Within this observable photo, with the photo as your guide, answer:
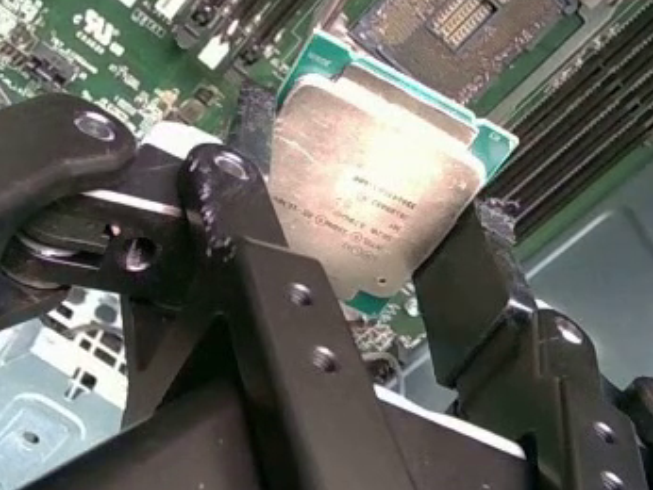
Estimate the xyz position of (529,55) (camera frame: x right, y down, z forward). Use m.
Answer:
(0.071, -0.066, 0.260)

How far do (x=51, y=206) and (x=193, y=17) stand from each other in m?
0.169

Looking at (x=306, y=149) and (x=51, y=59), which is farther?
(x=51, y=59)

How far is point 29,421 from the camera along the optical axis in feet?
0.825

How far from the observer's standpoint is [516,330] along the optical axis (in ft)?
0.414

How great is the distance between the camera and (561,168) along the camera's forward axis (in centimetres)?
28.2

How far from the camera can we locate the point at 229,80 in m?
0.271

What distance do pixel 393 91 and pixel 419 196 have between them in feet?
0.069

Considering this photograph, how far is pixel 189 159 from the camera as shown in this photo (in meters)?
0.115

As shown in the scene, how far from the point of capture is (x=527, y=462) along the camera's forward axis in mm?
96

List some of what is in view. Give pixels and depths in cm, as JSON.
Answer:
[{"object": "cpu", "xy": [370, 196], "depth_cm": 14.5}]

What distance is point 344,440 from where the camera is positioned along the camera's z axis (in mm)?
72

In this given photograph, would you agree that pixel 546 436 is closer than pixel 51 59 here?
Yes

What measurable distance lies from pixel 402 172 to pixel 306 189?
0.061 feet

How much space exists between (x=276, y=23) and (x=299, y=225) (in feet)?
0.427

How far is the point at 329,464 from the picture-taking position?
0.224 ft

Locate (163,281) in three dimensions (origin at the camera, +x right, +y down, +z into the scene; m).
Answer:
(-0.024, 0.005, 0.111)

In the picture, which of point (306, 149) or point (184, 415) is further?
point (306, 149)
